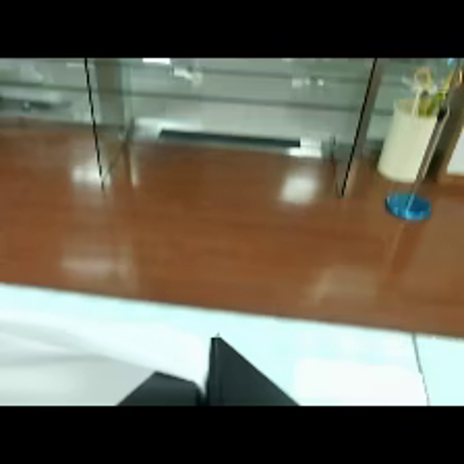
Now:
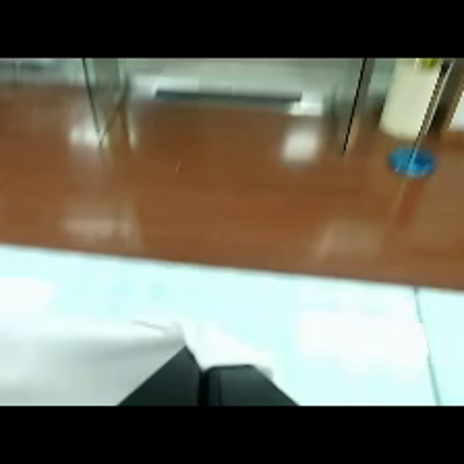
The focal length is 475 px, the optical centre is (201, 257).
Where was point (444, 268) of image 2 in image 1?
[442, 314]
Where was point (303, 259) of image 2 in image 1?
[301, 303]
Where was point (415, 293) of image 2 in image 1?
[413, 339]
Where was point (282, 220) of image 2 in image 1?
[280, 262]
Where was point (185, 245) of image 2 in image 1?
[183, 286]
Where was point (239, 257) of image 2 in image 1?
[236, 300]
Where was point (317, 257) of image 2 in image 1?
[315, 301]
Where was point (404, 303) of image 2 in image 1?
[403, 350]
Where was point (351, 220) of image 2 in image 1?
[349, 264]
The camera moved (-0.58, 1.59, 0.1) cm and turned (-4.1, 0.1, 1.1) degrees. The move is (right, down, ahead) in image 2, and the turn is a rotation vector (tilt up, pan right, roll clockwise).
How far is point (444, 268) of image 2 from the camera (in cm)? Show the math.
Match in image 1: (442, 314)
Lens distortion: small
Without the rotation = (442, 314) rotated by (4.1, -0.1, -1.1) degrees = (440, 275)
Disparity in y = 275 - 268 = 7 px, too small to triangulate
Depth by eye: about 95.8 cm
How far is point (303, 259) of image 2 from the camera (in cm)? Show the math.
Match in image 1: (301, 303)
Lens distortion: small
Without the rotation = (301, 303) rotated by (4.1, -0.1, -1.1) degrees = (300, 267)
Disparity in y = 267 - 259 = 8 px, too small to triangulate
Depth by eye: about 98.7 cm
